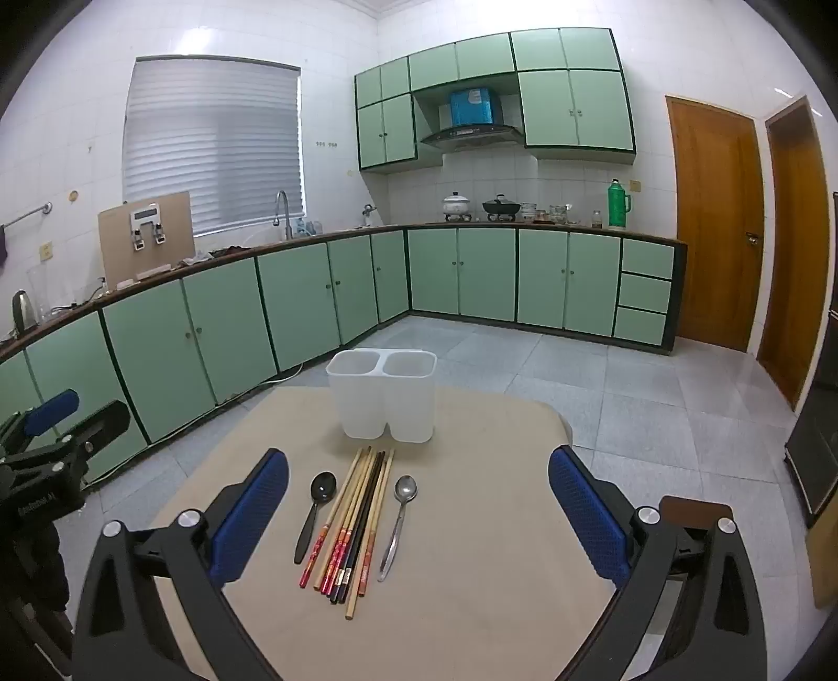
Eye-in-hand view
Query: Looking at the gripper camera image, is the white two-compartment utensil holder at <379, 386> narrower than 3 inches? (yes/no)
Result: no
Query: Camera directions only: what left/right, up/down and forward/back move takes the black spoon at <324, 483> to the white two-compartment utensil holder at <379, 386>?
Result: right by 2.7 inches, up by 4.9 inches, forward by 2.1 inches
